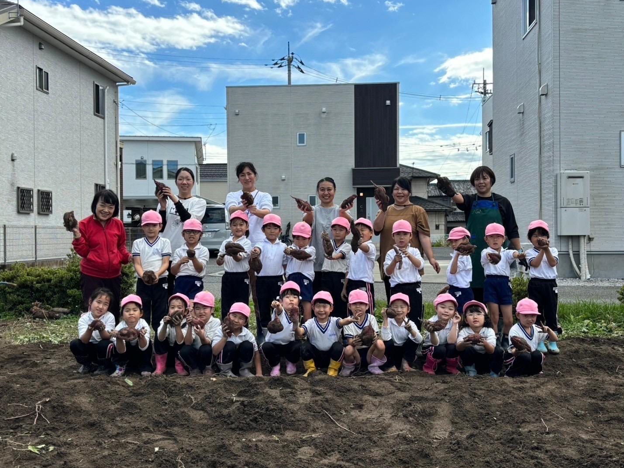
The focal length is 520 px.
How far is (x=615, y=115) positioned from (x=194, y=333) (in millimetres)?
11738

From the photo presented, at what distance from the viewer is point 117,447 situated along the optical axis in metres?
3.43

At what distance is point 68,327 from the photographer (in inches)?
288

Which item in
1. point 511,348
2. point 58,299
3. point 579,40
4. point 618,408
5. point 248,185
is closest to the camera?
point 618,408

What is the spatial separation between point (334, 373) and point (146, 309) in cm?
212

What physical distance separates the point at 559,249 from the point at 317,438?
1080 centimetres

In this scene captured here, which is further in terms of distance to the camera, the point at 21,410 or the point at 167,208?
the point at 167,208

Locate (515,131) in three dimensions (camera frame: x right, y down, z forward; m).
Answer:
(5.98, -3.00, 15.41)

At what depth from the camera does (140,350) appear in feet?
16.9

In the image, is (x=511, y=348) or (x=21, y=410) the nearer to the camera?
(x=21, y=410)

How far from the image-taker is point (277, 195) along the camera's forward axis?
27.2 meters

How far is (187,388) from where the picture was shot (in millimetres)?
4418

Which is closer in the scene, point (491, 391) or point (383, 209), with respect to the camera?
point (491, 391)

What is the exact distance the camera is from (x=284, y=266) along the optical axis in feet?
18.8

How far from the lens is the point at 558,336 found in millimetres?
6438

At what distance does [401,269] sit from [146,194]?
30791 millimetres

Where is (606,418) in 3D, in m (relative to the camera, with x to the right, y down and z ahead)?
(2.17, 1.36, 3.88)

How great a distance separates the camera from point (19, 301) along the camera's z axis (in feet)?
26.6

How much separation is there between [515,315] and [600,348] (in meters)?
1.04

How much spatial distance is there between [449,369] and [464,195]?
6.33ft

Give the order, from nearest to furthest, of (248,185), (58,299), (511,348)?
(511,348), (248,185), (58,299)

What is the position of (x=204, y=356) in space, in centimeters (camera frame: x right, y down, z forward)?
(-103, 116, 498)

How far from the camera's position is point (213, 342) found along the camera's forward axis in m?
5.02
